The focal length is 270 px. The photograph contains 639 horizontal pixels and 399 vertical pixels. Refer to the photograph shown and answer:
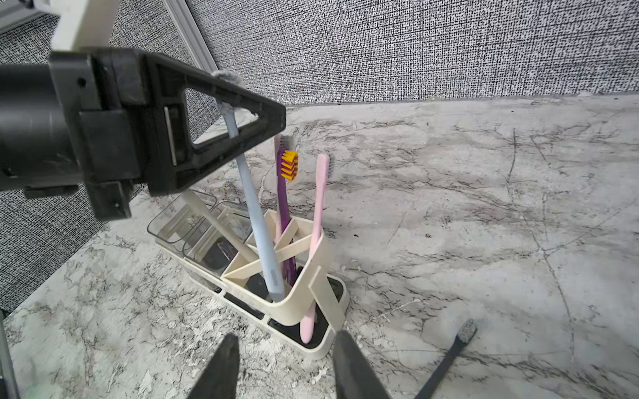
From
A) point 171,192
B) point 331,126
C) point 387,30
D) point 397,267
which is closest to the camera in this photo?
point 171,192

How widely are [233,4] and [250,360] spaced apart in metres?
0.702

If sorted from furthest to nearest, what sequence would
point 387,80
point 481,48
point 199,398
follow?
point 387,80
point 481,48
point 199,398

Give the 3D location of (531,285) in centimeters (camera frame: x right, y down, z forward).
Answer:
(20.0, 7.7, 28.3)

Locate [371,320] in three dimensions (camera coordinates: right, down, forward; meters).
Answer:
(0.054, 0.122, 0.296)

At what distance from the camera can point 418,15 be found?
464 mm

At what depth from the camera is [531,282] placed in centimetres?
28.5

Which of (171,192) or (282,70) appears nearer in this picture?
(171,192)

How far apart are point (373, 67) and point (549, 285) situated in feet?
1.438

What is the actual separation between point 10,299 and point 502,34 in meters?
1.046

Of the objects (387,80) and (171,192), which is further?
(387,80)

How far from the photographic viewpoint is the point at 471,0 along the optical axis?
42.1 cm

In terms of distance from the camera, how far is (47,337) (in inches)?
15.81

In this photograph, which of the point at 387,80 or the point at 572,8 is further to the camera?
the point at 387,80

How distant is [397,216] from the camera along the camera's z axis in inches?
15.12

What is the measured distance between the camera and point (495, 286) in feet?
0.952

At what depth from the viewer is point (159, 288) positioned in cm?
41.0

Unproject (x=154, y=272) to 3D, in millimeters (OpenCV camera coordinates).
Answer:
(-296, 122, 439)

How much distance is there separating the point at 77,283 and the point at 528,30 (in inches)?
34.45

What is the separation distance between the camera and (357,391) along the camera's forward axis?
7.0cm

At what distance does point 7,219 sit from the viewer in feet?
1.546

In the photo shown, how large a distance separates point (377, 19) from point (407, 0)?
0.185ft

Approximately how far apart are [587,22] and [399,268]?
37.9 centimetres
